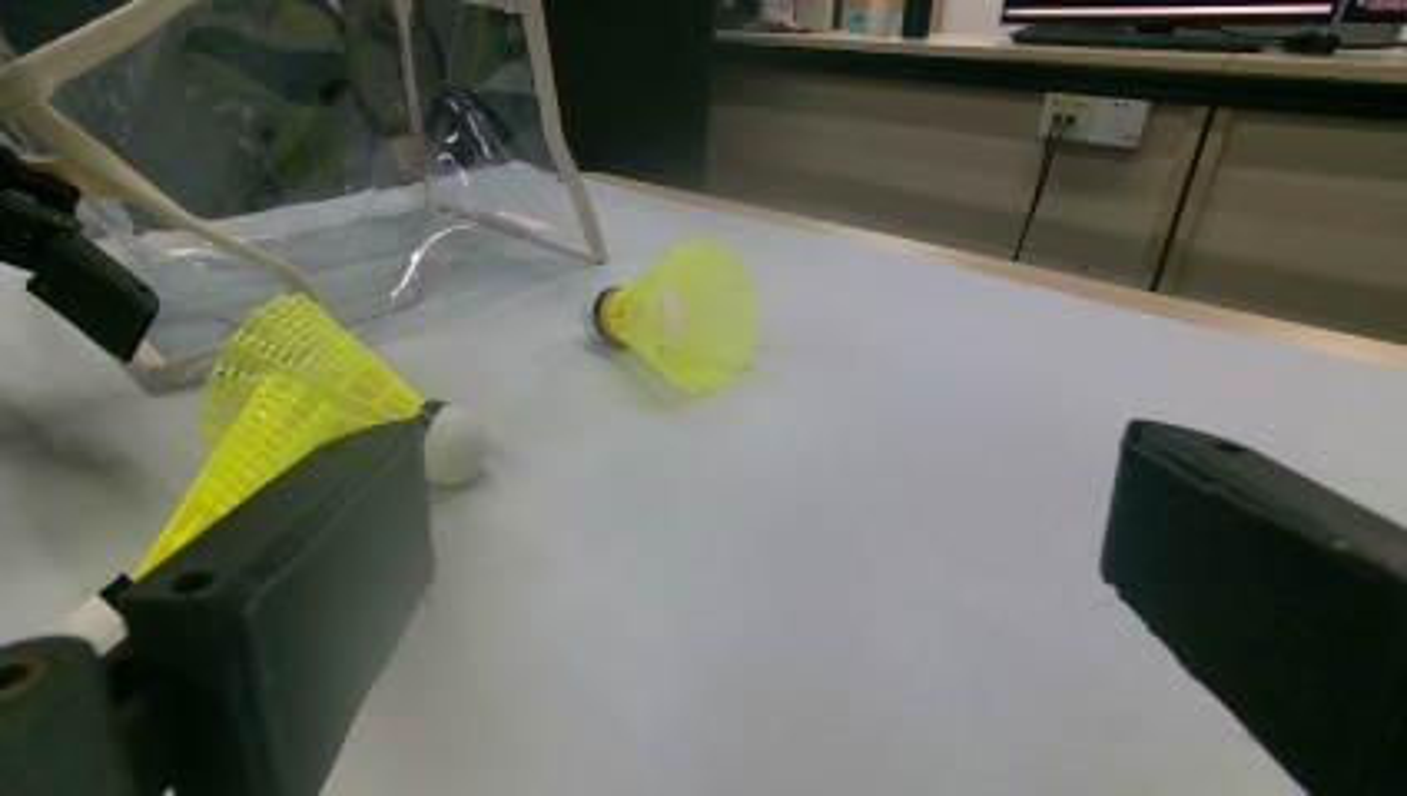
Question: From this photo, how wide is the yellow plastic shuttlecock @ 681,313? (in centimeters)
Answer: Best guess: 5.9 cm.

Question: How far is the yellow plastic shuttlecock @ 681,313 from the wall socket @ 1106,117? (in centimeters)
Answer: My estimate is 127.2 cm.

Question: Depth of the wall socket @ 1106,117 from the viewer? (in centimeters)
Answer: It's roughly 127.2 cm from the lens.

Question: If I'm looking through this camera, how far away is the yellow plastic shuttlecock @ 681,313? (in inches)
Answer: About 13.2 in.

